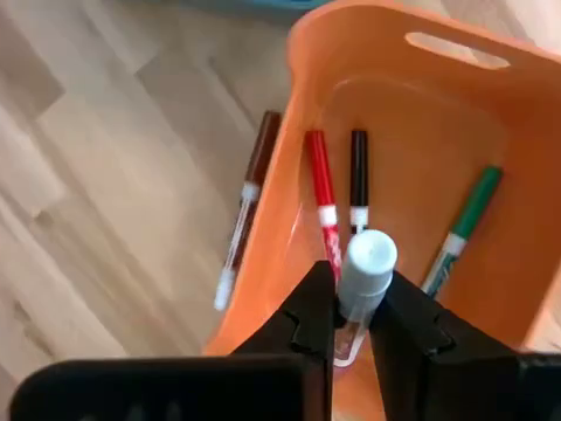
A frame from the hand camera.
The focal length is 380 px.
please estimate depth for the marker near (362, 277)
Answer in meters. It's about 0.071 m away.
Find the depth of the surface at (504, 139). Answer in meters. Estimated at 0.213 m.
I'd like the distance from the camera to the surface at (130, 259). Answer in meters. Its depth is about 0.276 m.
